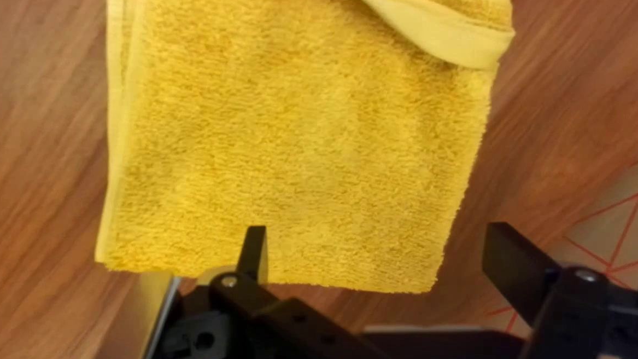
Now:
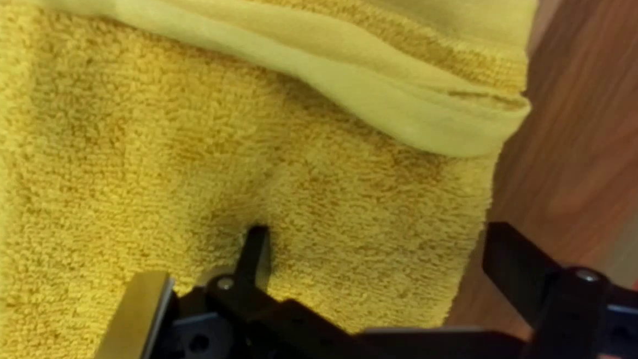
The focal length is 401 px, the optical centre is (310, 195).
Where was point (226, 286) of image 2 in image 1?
on the gripper
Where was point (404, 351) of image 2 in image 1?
on the gripper
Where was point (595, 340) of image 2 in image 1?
on the gripper
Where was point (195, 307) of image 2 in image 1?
on the gripper
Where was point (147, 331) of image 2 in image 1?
on the gripper
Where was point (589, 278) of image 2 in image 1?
on the gripper
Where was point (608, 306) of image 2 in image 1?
on the gripper
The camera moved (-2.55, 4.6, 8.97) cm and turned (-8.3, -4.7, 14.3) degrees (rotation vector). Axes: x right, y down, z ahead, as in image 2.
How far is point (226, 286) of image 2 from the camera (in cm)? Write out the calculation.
Same point in image 1: it moves with the camera, so can't triangulate
Depth by eye ≈ 11.2 cm
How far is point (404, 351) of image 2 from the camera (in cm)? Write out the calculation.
Same point in image 1: it moves with the camera, so can't triangulate
Depth by eye ≈ 8.9 cm
